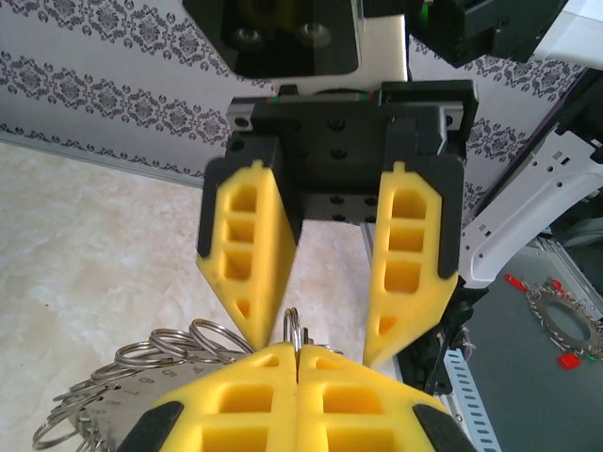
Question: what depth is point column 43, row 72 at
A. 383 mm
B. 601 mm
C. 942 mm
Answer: B

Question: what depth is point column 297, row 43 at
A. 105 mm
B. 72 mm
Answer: A

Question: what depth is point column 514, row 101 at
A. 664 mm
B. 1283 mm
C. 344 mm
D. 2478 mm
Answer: A

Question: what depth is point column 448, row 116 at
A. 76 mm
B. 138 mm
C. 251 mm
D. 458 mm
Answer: B

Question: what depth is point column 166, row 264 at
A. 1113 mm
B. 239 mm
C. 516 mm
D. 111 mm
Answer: C

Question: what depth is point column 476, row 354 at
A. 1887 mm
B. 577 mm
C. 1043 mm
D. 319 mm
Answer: B

